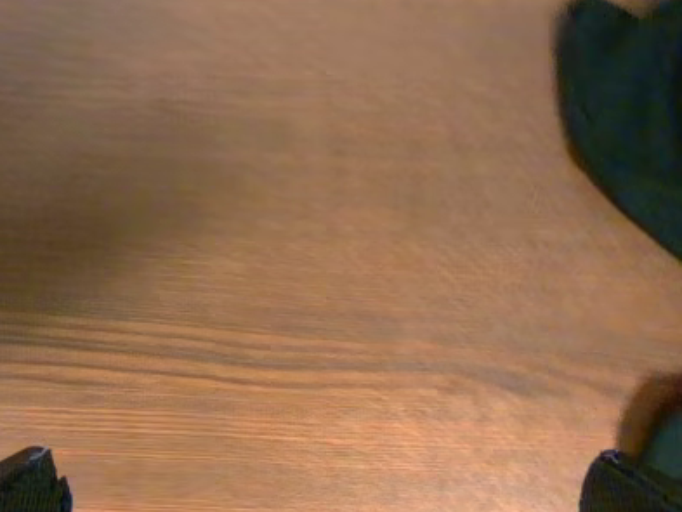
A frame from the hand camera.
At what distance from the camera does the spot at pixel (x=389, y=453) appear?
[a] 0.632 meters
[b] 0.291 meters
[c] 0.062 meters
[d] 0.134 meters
[b] 0.291 meters
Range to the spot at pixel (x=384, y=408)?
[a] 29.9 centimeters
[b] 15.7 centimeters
[a] 29.9 centimeters
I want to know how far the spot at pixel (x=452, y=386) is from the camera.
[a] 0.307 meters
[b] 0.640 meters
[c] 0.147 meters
[a] 0.307 meters
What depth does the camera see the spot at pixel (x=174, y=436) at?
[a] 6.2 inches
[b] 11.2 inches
[b] 11.2 inches
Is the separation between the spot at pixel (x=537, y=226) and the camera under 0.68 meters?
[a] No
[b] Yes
[b] Yes
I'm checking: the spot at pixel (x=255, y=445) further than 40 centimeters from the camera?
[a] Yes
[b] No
[b] No
